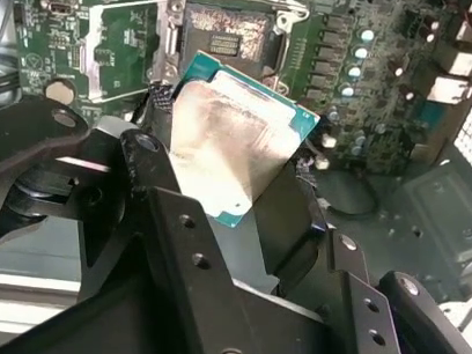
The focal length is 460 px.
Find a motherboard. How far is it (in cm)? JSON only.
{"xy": [322, 0], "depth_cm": 29.5}
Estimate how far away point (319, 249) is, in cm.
11.7
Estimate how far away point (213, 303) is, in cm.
7.1
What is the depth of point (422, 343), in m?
0.10
